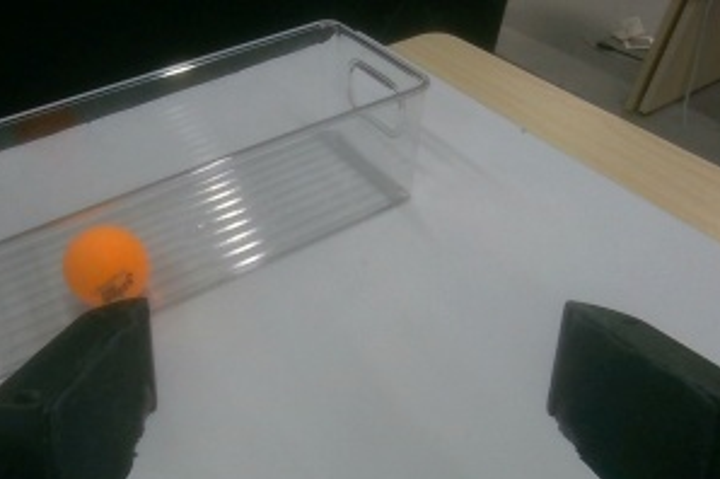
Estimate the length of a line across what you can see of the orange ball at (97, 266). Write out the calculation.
True size ≈ 3.6 cm
Edge pixels: (64, 266), (148, 266)
Size in the image = 148 - 64 = 84 px
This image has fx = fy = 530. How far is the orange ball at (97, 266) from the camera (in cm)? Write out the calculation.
Distance = focal length × true size / size in the image = 530 × 3.6 / 84 = 22.7 cm
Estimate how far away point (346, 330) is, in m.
0.256
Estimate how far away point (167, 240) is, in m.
0.242
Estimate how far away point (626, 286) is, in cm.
26.5
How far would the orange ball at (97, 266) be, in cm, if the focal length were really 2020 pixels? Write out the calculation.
Distance = focal length × true size / size in the image = 2020 × 3.6 / 84 = 86.6 cm
